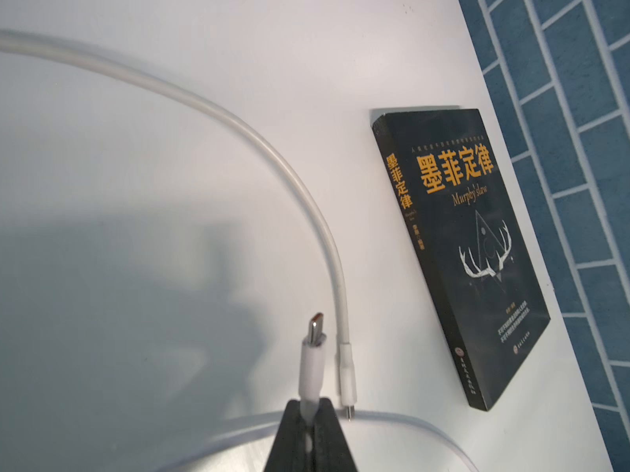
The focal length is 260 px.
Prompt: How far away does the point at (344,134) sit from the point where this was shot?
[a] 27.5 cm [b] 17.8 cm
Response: b

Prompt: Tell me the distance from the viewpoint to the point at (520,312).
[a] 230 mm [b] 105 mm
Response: a

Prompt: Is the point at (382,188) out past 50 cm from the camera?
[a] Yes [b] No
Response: b

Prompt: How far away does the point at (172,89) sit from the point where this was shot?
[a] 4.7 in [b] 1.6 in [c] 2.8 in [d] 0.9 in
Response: a

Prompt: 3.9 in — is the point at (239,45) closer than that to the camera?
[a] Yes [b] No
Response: b

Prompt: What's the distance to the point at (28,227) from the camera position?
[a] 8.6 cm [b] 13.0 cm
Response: a

